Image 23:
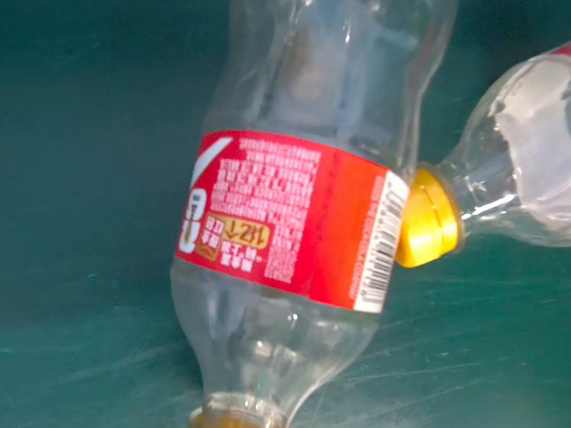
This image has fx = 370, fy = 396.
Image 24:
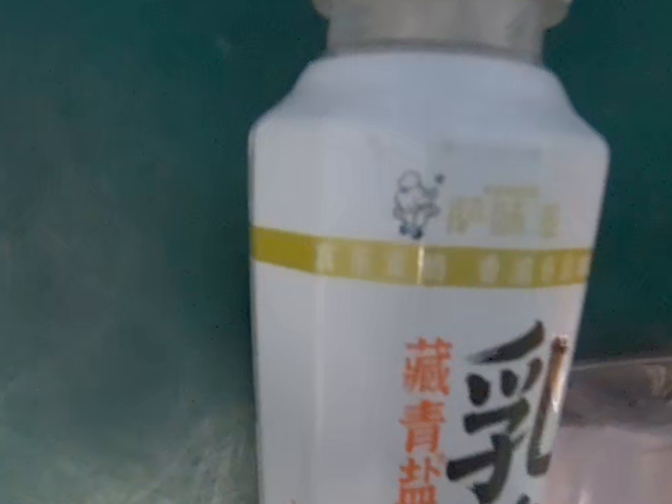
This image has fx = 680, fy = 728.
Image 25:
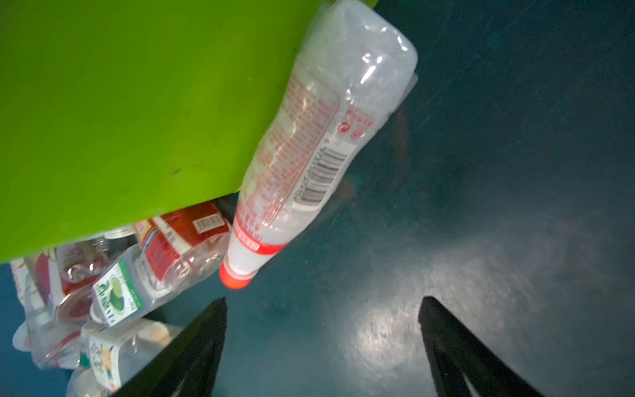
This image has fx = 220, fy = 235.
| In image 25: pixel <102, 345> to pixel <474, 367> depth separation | 19.8 centimetres. |
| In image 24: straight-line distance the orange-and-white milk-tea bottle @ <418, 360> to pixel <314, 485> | 2.8 centimetres. |
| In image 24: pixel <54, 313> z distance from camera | 13.8 centimetres. |
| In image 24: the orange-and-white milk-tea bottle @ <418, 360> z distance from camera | 10.2 centimetres. |
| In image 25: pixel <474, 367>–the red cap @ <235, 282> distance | 16.7 centimetres. |
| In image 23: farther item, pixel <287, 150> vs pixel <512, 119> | Pixel <512, 119>. |
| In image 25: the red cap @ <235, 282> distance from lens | 18.3 centimetres. |
